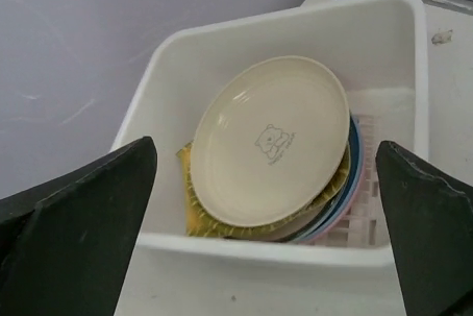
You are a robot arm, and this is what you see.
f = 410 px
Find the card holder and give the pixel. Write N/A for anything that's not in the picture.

N/A

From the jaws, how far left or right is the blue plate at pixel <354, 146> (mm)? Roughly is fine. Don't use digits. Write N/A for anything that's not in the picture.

right: eighty-four millimetres

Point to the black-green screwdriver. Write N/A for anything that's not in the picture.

N/A

